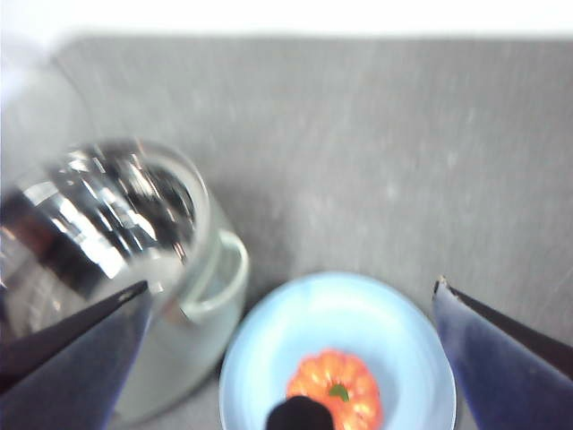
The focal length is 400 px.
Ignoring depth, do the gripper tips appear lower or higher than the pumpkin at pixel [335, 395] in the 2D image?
higher
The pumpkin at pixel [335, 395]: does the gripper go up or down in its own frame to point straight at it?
down
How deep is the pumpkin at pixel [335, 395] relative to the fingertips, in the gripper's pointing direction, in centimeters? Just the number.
11.9
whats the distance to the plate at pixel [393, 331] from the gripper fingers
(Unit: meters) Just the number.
0.275
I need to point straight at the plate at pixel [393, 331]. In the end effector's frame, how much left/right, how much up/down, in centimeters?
right 9.4, down 16.7
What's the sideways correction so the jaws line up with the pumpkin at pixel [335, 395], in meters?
right 0.032
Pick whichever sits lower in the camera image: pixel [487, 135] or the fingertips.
the fingertips
